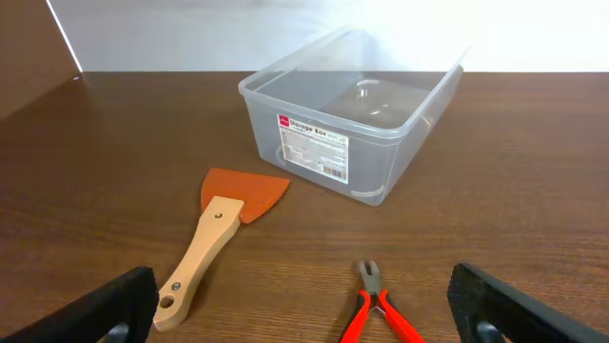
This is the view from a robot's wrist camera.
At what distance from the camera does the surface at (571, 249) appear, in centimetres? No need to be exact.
About 27 cm

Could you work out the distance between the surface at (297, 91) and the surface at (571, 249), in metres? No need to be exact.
About 0.34 m

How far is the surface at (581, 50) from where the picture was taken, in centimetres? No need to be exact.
About 53 cm

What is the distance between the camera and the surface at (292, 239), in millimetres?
About 294 mm

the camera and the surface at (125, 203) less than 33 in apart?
Yes

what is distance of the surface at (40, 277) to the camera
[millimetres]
About 272 mm

